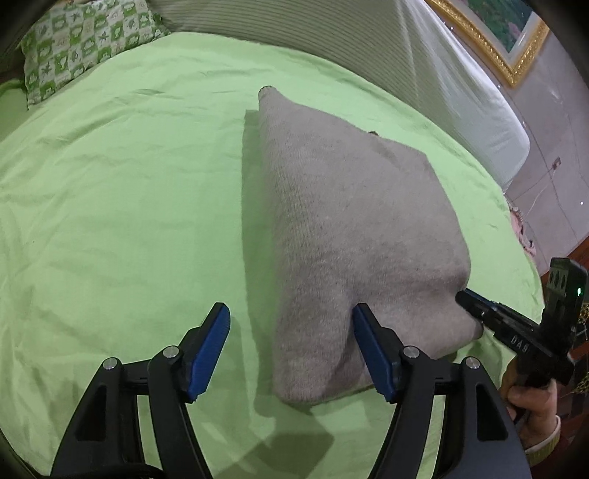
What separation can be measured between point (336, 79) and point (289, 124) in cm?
34.9

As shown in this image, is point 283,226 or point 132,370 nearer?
point 132,370

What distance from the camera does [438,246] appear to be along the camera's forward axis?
0.156 m

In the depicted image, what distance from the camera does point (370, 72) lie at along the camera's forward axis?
39.7cm

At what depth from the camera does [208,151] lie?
193 mm

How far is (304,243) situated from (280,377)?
7.0cm

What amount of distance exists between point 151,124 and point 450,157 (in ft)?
2.169

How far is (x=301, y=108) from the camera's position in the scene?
20.8cm

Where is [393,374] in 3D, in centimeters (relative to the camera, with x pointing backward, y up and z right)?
(-6.5, -4.5, 3.6)

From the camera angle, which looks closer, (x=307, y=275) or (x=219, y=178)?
(x=307, y=275)

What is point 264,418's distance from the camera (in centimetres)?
10.8

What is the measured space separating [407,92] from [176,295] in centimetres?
63.6

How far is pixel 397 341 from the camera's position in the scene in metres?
0.081

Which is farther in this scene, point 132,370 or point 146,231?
point 146,231

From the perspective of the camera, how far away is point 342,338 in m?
0.102

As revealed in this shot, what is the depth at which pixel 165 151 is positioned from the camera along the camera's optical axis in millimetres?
176

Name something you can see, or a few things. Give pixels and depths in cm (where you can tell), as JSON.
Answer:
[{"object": "folded grey-brown sweater", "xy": [353, 236], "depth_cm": 12.6}, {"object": "green-and-white patterned pillow", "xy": [85, 41]}, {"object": "light green bedsheet", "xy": [122, 206], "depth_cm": 13.7}]

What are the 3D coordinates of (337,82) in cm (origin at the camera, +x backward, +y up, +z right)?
(-38.9, 35.4, 10.0)
